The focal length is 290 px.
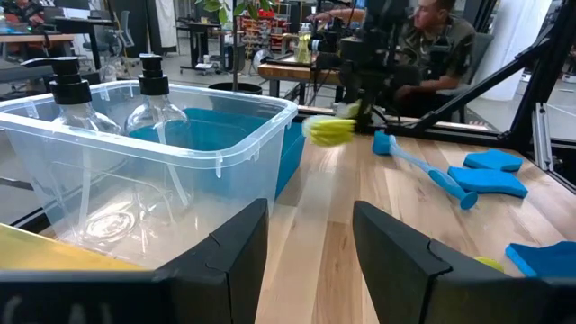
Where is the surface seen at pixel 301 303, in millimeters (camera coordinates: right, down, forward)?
(9, 124, 257)

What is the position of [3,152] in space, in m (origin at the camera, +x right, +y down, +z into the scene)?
(-0.262, -0.011, 0.264)

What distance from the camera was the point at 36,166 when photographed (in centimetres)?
25.9

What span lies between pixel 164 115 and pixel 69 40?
2.998 meters

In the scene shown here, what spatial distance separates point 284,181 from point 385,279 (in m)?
0.358

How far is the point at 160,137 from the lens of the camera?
304mm

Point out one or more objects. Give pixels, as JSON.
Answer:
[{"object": "person", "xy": [432, 45]}]

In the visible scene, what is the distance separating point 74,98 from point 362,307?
317 millimetres

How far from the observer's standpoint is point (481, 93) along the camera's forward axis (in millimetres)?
712

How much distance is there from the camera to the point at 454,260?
0.064m

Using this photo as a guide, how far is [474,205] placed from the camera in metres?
0.443

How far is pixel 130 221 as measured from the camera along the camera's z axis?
10.60 inches

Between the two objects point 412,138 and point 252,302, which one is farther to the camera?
point 412,138

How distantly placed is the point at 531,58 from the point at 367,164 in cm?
46.0

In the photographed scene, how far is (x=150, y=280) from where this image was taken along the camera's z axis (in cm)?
3.4

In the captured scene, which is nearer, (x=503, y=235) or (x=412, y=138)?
(x=503, y=235)

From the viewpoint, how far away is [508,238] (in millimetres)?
373

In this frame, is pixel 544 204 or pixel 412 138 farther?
pixel 412 138
